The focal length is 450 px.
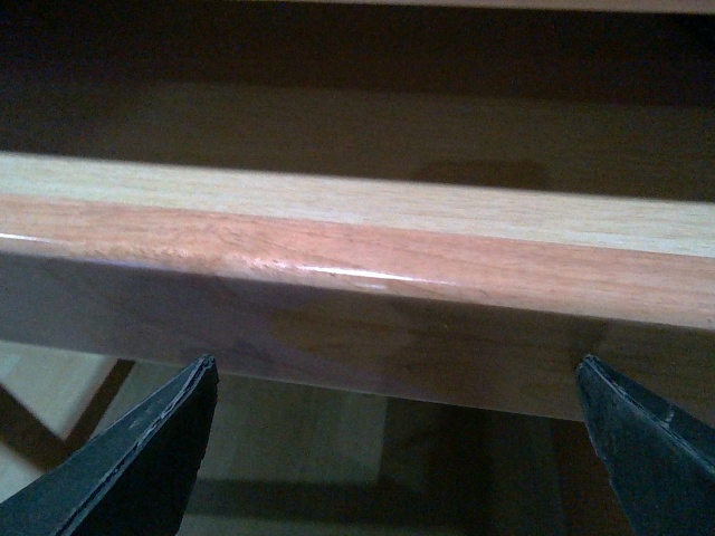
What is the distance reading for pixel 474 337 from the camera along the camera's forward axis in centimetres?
10.2

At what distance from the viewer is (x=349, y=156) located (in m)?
0.172

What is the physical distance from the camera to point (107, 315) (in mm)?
122

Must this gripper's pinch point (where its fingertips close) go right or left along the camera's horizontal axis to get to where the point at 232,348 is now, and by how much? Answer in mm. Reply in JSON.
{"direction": "left", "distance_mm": 43}

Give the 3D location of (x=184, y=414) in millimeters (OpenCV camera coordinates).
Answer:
(-33, 27, 84)

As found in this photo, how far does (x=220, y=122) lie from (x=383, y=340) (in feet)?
0.432

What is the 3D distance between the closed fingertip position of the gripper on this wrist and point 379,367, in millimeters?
19

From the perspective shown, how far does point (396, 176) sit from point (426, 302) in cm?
7.9

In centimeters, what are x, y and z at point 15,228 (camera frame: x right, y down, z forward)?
(-8.5, -1.1, 10.9)

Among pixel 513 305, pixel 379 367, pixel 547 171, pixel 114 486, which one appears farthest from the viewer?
pixel 547 171

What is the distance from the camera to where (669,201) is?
5.92 inches

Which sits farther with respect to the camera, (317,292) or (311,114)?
(311,114)

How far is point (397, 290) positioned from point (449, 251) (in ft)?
0.049

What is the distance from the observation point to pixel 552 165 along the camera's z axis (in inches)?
6.47

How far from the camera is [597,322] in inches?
3.64

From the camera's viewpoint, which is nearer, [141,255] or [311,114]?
[141,255]

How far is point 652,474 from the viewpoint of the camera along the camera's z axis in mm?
79

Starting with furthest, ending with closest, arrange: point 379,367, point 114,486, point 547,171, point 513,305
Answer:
point 547,171 > point 379,367 > point 513,305 > point 114,486

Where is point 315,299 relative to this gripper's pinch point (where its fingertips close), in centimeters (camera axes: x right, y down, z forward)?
(-1.7, -1.6, 0.1)

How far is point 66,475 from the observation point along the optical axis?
6.5 cm

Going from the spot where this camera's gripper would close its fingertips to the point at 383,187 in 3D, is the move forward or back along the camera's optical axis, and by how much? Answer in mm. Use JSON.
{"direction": "forward", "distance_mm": 59}

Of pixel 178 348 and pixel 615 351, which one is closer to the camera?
pixel 615 351

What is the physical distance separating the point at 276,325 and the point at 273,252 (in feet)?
0.071

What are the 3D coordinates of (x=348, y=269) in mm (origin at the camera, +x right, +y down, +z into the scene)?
(-2, -1, 96)

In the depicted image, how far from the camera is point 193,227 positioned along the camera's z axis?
0.106m

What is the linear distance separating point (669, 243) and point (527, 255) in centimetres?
7.2
